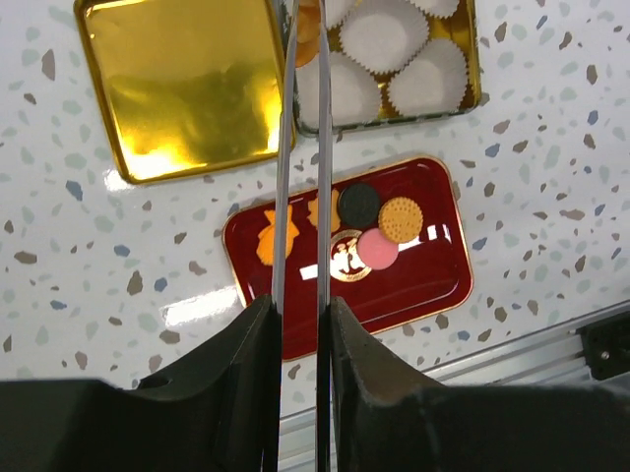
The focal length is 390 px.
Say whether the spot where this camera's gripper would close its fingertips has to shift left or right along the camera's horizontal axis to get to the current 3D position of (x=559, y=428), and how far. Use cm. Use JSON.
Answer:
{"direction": "right", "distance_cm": 2.8}

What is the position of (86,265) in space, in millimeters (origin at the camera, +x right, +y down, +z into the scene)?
(-238, 27, 385)

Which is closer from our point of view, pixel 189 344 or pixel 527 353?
pixel 189 344

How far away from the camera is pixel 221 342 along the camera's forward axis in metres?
0.095

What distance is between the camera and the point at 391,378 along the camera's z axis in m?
0.073

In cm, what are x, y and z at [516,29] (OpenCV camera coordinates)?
(20.4, -22.0, 39.6)

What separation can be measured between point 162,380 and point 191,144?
34.3 cm

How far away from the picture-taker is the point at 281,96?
0.377 meters

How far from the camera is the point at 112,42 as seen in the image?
1.172ft

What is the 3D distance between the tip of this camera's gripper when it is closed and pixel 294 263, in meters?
0.258

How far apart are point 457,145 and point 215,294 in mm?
302

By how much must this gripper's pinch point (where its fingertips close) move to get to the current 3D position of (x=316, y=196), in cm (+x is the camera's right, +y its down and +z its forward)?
(0.3, -6.8, 23.7)

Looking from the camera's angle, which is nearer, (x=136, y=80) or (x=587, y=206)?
(x=136, y=80)

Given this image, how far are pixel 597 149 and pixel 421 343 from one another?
0.293 metres

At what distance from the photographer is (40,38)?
0.352 m

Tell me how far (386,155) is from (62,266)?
349 millimetres

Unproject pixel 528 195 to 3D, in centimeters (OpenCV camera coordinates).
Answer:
(23.0, -4.9, 42.4)

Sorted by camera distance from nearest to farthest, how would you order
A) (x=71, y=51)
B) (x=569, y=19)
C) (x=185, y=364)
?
(x=185, y=364)
(x=71, y=51)
(x=569, y=19)

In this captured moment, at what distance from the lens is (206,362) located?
0.273 ft

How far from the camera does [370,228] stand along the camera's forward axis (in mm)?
405

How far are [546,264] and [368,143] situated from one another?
25.0 centimetres

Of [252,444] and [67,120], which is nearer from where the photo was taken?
[252,444]

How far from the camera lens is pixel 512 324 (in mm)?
445

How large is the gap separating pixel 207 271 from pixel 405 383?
35.6 cm

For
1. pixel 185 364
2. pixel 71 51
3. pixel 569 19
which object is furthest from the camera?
pixel 569 19

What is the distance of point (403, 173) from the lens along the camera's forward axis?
1.322 ft

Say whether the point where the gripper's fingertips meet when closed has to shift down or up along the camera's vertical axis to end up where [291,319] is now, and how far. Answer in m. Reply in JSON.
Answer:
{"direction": "down", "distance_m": 0.062}
